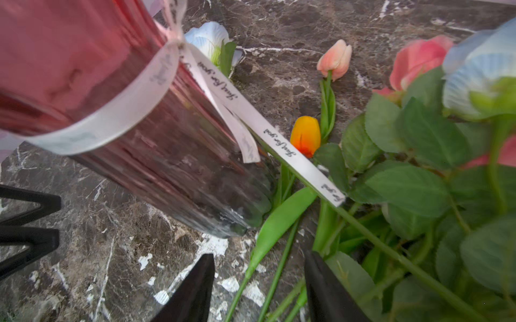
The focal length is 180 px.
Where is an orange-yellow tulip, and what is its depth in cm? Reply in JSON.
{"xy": [305, 136], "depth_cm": 19.6}
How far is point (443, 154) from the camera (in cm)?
14.0
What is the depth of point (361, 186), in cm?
15.9
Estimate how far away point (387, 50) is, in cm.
24.6
